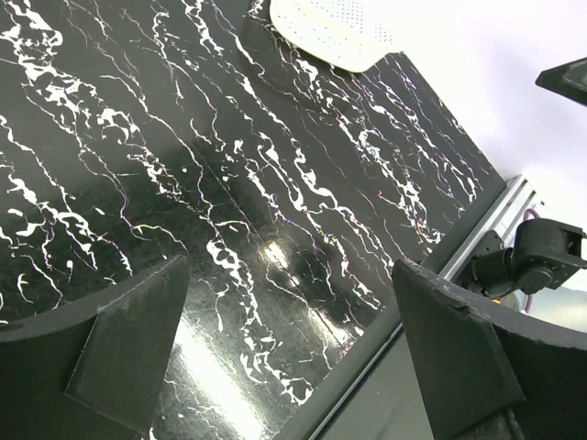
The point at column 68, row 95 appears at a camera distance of 38.8cm.
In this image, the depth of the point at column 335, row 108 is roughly 56.9cm.
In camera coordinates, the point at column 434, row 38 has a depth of 73.1cm.
